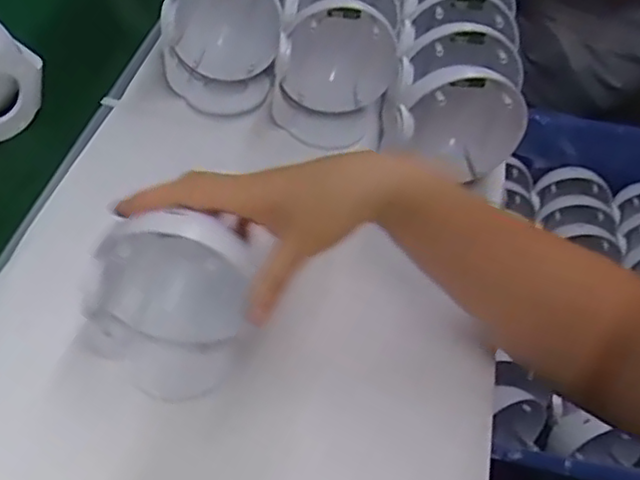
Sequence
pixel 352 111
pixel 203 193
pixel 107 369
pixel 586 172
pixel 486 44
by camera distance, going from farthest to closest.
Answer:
1. pixel 586 172
2. pixel 352 111
3. pixel 486 44
4. pixel 107 369
5. pixel 203 193

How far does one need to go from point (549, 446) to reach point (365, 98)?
0.475 meters

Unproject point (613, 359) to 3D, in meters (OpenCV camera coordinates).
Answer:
(0.198, 0.081, 0.465)

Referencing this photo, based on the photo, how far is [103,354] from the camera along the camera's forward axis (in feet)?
1.438

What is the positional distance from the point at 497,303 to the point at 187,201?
8.99 inches

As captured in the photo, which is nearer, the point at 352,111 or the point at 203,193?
the point at 203,193

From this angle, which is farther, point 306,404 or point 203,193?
point 306,404

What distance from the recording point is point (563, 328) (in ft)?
1.530

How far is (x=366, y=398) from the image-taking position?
1.602 ft

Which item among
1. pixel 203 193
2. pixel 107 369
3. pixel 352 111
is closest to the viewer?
pixel 203 193

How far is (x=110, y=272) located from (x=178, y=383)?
0.103m

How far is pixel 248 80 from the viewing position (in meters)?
0.632

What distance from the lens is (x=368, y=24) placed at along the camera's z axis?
1.827 ft

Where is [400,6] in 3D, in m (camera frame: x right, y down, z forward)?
(0.074, -0.221, 0.616)

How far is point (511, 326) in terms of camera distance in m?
0.471

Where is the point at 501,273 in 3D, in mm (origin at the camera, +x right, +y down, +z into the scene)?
(122, 23, 457)

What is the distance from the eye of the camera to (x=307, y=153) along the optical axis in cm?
61.7

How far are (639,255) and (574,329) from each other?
505mm

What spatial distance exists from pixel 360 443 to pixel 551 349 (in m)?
0.149

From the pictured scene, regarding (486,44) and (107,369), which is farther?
(486,44)

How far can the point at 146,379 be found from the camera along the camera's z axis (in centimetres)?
44.2

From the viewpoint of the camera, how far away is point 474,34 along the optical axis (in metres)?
0.554

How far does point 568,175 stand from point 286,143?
0.530 m
